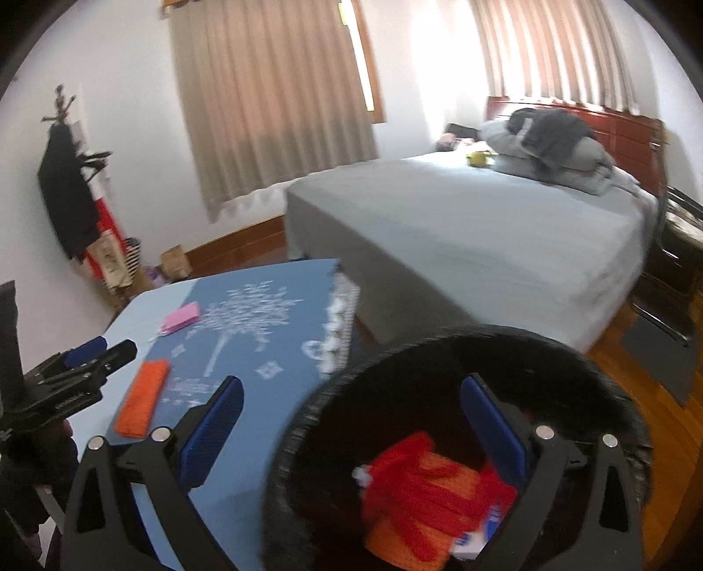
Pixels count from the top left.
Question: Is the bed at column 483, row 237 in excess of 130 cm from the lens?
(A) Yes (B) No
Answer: B

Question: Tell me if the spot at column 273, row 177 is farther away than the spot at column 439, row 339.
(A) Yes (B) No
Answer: A

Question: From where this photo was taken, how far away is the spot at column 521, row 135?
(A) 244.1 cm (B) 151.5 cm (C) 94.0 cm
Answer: C

